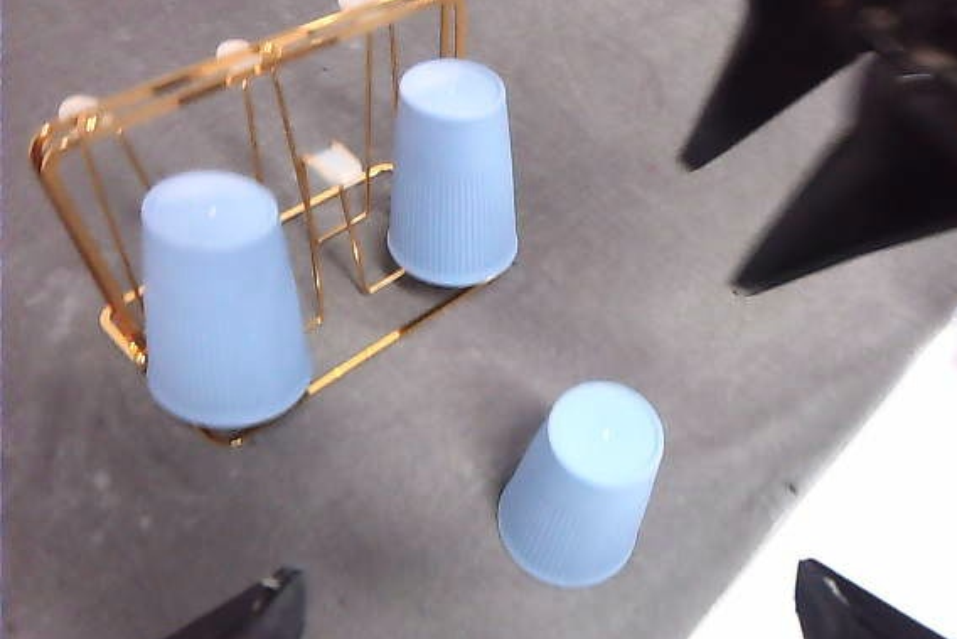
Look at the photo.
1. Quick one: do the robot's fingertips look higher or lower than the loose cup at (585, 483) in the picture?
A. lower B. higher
A.
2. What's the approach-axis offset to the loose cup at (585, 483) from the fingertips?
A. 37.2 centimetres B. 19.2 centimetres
B.
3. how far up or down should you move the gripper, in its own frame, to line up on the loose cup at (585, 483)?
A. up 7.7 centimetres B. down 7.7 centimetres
B.
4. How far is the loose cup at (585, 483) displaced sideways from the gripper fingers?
Right 1.3 centimetres.
